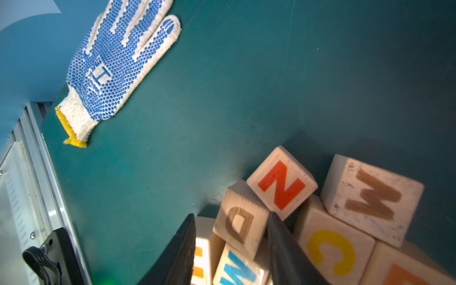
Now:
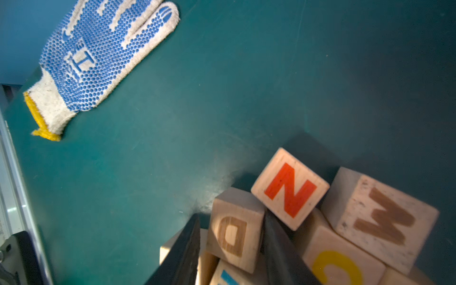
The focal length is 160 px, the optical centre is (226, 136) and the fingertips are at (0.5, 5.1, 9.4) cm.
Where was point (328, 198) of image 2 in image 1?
[326, 183]
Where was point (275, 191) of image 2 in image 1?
[267, 185]
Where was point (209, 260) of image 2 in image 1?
[217, 242]
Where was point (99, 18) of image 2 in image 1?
[112, 36]
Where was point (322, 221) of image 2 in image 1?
[316, 205]
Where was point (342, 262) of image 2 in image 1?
[335, 239]
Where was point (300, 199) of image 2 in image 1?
[289, 195]
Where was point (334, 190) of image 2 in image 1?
[330, 176]
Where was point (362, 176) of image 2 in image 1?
[348, 160]
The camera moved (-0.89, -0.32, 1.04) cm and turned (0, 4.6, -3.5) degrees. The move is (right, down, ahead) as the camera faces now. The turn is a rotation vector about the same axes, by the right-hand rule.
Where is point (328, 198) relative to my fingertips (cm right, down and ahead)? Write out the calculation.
In image 1: (326, 183)
Lens distortion: small
Corrected for the turn = (326, 183) rotated by (0, -4.6, 3.5) degrees = (306, 186)
Shift in x = 306 - 328 = -22 px
Pixels from centre = 306 - 226 = 80 px
Depth = (focal length * move right - pixels from centre * move ahead) / shift = (160 * (-0.89) - 80 * 1.04) / (-22) = (-142.4 - 83.2) / (-22) = -225.6 / (-22) = 10.3 cm
Right of the camera: about 6.6 cm
Down from the camera: about 3.7 cm
From the fingertips = (right, down, depth) - fingertips = (6.6, 3.7, 10.3) - (0.5, 5.1, 9.4) = (6.1, -1.4, 0.9) cm
If I closed now, would that point be between the fingertips? no
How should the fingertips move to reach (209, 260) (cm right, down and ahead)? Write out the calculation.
In image 1: (217, 242)
Lens distortion: small
Corrected for the turn = (217, 242) rotated by (0, -4.6, 3.5) degrees = (197, 242)
Shift in y = 242 - 260 = -18 px
Pixels from centre = 242 - 136 = 106 px
Depth = (focal length * move down - pixels from centre * move ahead) / shift = (160 * (-0.32) - 106 * 1.04) / (-18) = (-51.2 - 110.24) / (-18) = -161.44 / (-18) = 9.0 cm
Right of the camera: about -1.0 cm
Down from the camera: about 6.5 cm
From the fingertips = (right, down, depth) - fingertips = (-1.0, 6.5, 9.0) - (0.5, 5.1, 9.4) = (-1.5, 1.4, -0.4) cm
If I closed now, would that point be between the fingertips? maybe
